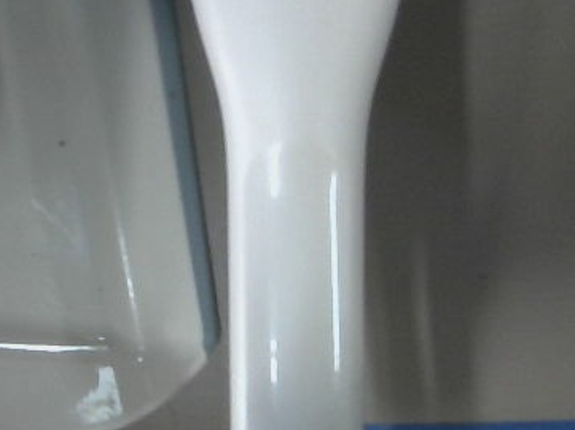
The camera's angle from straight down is 19°.
